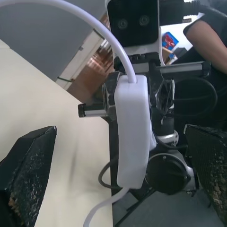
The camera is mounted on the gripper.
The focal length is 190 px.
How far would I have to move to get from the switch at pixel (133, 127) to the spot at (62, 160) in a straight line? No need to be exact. I'd say 268 millimeters.
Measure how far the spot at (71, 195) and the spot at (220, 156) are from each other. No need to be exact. It comes to 255 millimeters.
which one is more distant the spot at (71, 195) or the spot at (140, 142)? I think the spot at (71, 195).
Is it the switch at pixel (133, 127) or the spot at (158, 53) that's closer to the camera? The switch at pixel (133, 127) sits closer.
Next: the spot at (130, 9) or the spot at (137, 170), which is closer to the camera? The spot at (137, 170) sits closer.
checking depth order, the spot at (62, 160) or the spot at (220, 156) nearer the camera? The spot at (220, 156) sits closer.
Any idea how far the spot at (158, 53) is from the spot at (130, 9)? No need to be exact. Somewhere around 43 millimeters.
